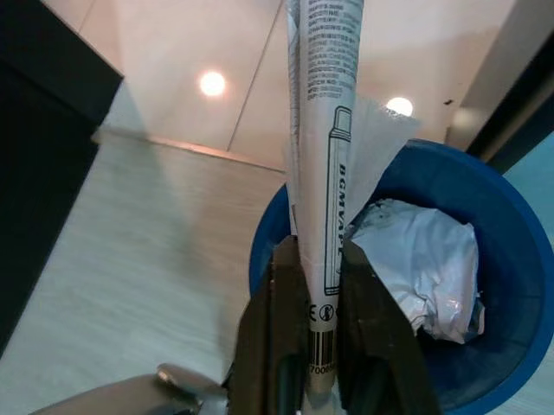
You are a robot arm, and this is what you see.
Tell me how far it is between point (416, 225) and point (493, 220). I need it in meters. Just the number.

0.088

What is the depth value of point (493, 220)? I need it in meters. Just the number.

0.362

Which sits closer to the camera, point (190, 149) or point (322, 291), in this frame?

point (322, 291)

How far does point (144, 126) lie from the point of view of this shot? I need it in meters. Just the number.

0.799

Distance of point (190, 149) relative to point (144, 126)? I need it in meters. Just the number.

0.135

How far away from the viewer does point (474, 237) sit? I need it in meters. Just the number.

0.399

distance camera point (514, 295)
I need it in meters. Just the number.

0.350

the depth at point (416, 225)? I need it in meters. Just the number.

0.433

